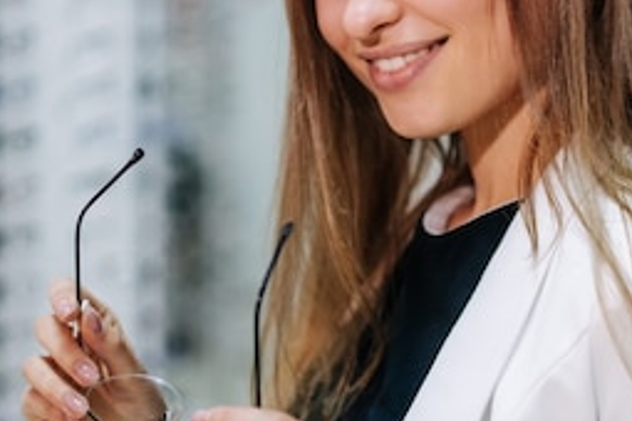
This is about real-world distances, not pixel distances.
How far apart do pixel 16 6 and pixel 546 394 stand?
181cm

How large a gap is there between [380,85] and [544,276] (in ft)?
0.80

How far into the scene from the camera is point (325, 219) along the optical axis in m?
1.52

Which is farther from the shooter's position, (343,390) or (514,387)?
(343,390)

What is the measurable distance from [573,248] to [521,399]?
0.14 meters

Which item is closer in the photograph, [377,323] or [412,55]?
[412,55]

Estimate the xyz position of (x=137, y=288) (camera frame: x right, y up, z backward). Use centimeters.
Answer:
(-38, -16, -286)

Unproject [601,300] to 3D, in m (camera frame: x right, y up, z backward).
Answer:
(0.23, -0.07, -1.10)

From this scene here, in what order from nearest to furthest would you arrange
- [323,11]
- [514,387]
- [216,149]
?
[514,387], [323,11], [216,149]

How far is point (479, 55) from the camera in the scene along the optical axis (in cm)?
125

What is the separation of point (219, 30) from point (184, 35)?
0.12 metres

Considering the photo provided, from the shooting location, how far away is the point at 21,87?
2677mm

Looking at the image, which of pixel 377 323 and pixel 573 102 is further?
pixel 377 323

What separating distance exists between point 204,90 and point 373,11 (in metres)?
2.31

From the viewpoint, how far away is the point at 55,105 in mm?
2727

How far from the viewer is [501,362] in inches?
46.2

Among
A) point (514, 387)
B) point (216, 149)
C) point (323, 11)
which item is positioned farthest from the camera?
point (216, 149)

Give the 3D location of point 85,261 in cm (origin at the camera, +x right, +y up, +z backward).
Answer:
(-47, -10, -278)

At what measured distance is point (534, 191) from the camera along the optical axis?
4.15 feet

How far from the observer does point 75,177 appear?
9.06ft

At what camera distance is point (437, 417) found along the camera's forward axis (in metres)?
1.19

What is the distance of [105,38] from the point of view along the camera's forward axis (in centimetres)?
276

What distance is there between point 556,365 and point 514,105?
0.33 metres
